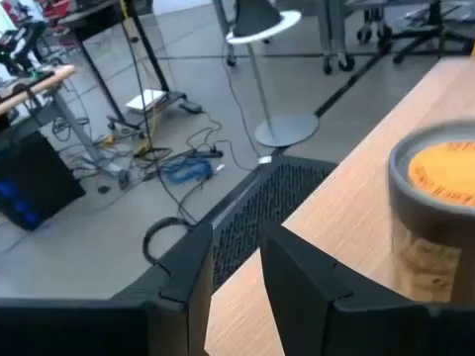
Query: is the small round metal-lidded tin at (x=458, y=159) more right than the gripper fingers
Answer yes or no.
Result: yes
